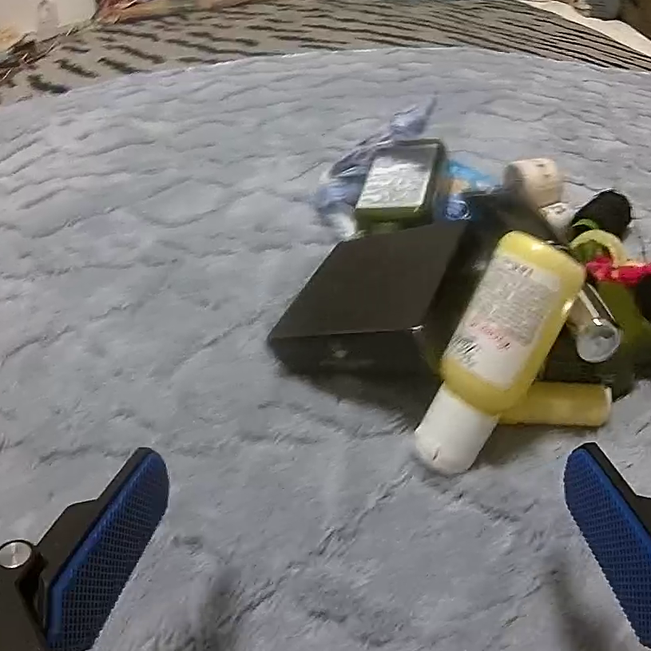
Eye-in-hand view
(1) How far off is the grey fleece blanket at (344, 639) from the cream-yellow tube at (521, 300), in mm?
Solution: 116 millimetres
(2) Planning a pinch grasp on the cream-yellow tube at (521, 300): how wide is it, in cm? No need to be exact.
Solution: 3 centimetres
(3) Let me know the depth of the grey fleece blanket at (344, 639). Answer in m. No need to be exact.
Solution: 0.12 metres
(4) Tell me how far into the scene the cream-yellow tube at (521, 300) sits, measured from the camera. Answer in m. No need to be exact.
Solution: 0.14 metres
